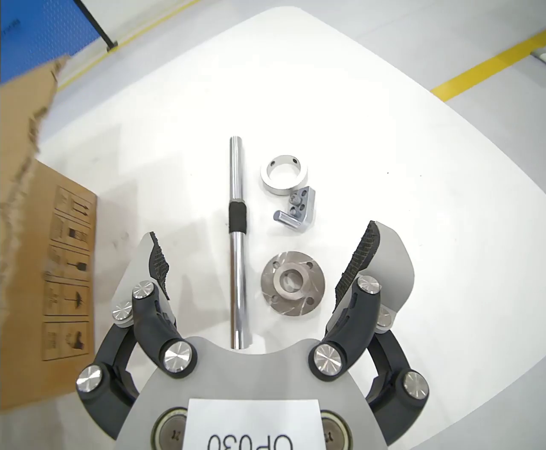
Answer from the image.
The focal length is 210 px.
Input: What would the coordinates of the round flange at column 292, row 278 be in the camera's reference frame (x right, y down, z forward), in m?
Output: [0.027, 0.054, 0.176]
Input: Estimate where the small grey bracket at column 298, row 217 is relative to the camera in 3D, returning x, y, z in m with axes x right, y down, z forward.
Output: [0.034, 0.002, 0.192]
